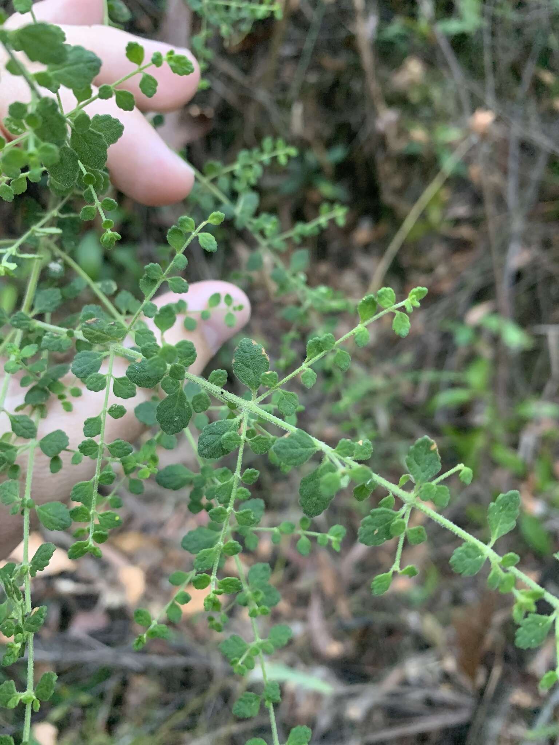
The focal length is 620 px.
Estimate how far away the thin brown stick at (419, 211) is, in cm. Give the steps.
Edge pixels: (473, 132), (368, 290)
Real size ≈ 13.6 cm
Size in the image = sqrt((473 - 368)^2 + (290 - 132)^2) = 190 px
Distance from the camera = focal length * real size / size in the image = 620 * 13.6 / 190 = 44.4 cm
